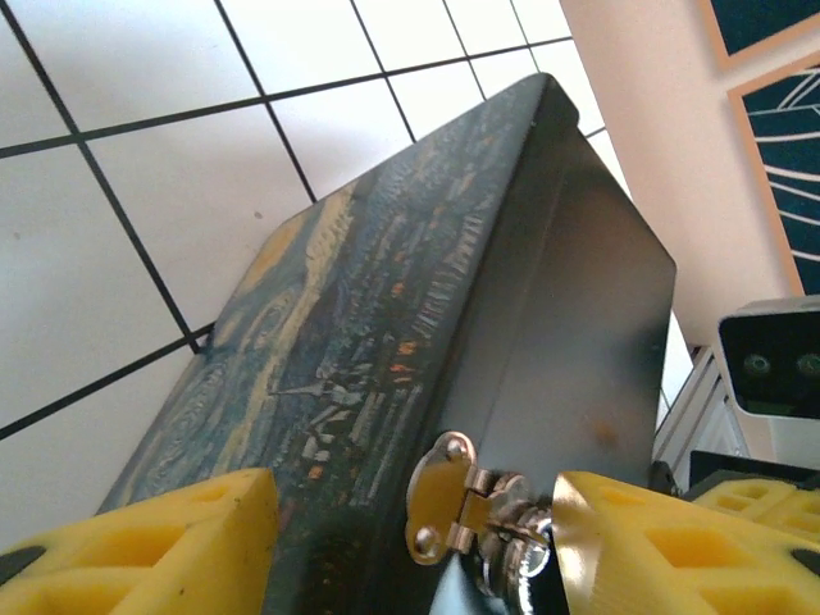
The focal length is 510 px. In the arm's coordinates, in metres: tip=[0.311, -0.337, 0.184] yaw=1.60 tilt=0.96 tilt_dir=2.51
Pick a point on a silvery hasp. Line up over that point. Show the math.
Silvery hasp: at (441, 497)
Spot straight below the gripper: (415, 494)
Gap right in the image ≈ 0.001 m
Gap up in the image ≈ 0.000 m
Image right, in the arm's axes = (cos(yaw), sin(yaw)) = (cos(1.60), sin(1.60)) = (-0.029, 1.000)
Image up, in the arm's axes = (-sin(yaw), cos(yaw)) = (-1.000, -0.029)
Move = gap right × image right + gap up × image up = 0.001 × (-0.029, 1.000) + 0.000 × (-1.000, -0.029) = (0.000, 0.001) m
Goal = tip + move = (0.311, -0.337) + (0.000, 0.001) = (0.311, -0.336) m
Distance to move = √(0.000² + 0.001²) = 0.001 m
Lined up before the move (within 0.02 m)? 0.001 < 0.02, so yes
